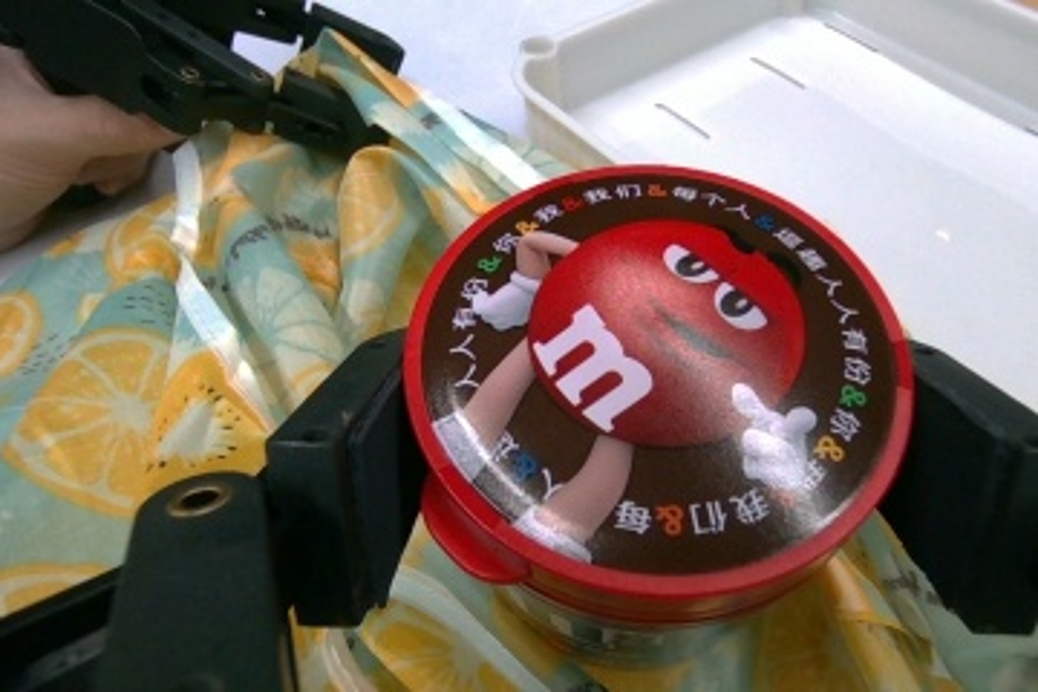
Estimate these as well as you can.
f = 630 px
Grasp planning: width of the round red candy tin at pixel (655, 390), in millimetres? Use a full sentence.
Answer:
For the round red candy tin at pixel (655, 390), the width is 64 millimetres.
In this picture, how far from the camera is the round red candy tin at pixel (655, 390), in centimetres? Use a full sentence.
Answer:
The camera sees the round red candy tin at pixel (655, 390) at a depth of 8.0 centimetres.
